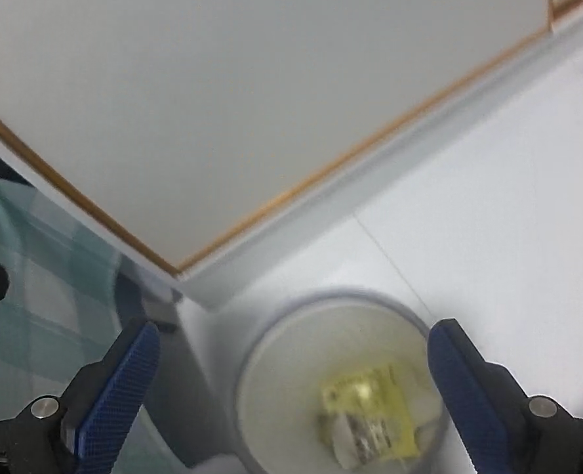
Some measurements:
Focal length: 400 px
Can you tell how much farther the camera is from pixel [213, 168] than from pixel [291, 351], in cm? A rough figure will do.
8
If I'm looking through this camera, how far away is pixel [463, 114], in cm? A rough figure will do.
59
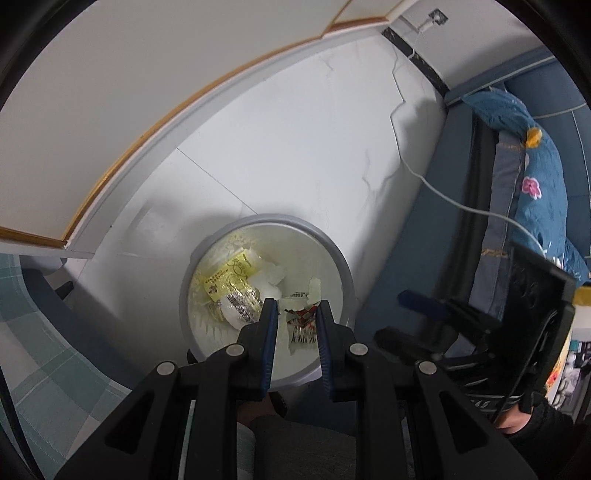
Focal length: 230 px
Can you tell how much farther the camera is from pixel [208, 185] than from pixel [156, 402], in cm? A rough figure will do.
38
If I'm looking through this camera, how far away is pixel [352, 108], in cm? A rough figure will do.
57
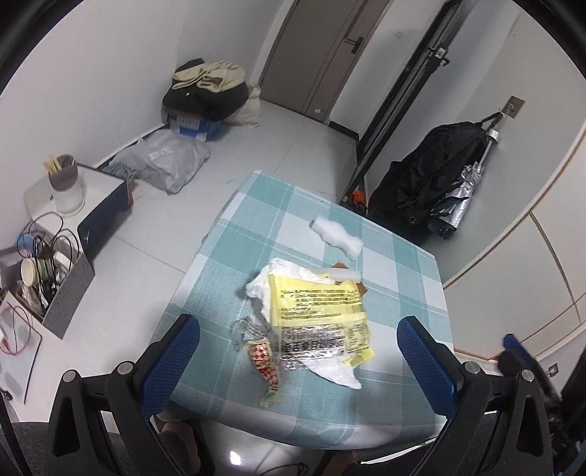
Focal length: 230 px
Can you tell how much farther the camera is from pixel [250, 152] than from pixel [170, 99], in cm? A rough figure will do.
40
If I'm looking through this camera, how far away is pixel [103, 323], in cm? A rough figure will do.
46
